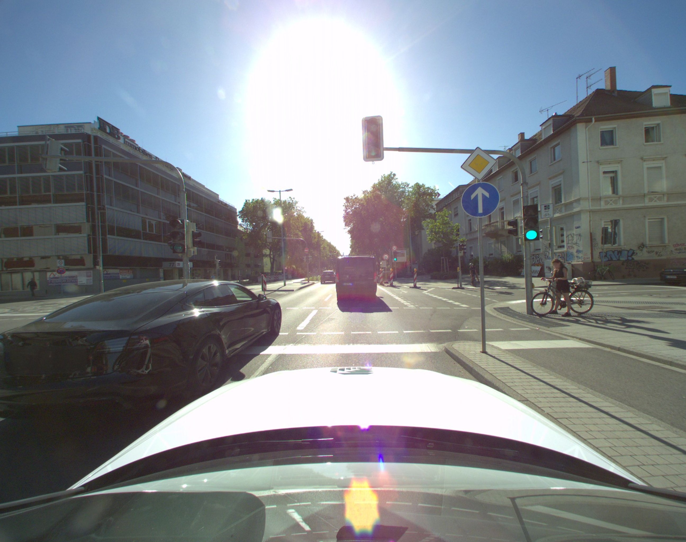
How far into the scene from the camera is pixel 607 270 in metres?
18.5

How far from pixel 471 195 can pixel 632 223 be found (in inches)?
920

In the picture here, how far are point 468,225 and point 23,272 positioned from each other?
53922mm

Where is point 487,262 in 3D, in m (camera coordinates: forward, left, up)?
(29.98, -16.30, 0.80)

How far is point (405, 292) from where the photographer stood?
54.7 ft

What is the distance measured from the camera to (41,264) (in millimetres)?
27094

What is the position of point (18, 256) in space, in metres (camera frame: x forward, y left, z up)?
(26.99, 34.59, 1.40)

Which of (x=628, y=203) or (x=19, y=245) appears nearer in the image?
(x=628, y=203)

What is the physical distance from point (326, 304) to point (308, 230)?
67.4 m

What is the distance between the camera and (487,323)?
284 inches

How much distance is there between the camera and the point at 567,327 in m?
6.30

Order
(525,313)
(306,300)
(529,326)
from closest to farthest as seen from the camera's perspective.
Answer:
(529,326)
(525,313)
(306,300)

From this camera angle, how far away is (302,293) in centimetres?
1735

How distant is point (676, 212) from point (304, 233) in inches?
2638

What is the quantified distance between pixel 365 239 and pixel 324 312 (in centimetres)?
4146

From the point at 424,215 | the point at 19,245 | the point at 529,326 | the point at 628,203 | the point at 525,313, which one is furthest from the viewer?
the point at 424,215

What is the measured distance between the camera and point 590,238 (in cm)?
1877

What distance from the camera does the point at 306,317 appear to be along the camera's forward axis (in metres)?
8.43

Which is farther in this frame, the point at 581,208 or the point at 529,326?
the point at 581,208

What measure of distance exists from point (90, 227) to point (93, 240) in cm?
144

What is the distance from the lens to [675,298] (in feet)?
33.0

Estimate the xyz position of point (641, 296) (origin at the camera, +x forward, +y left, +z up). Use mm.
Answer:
(11303, -12923, -1170)

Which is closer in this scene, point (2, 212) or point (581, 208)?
point (581, 208)
